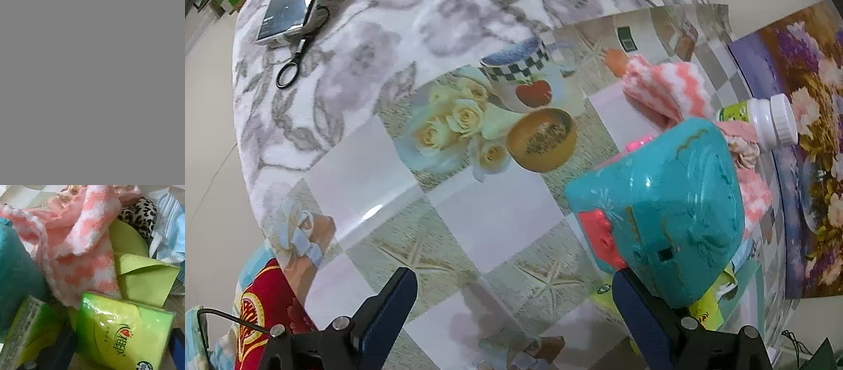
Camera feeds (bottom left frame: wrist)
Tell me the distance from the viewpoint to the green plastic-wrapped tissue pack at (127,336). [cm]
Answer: Roughly 10.0 cm from the viewpoint.
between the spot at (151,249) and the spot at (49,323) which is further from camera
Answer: The spot at (151,249) is deeper.
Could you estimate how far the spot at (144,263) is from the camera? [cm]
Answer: Maybe 12.1 cm.
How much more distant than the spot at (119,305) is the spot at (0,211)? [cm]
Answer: 4.1 cm more distance.
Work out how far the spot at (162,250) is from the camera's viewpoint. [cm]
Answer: Around 14.4 cm.
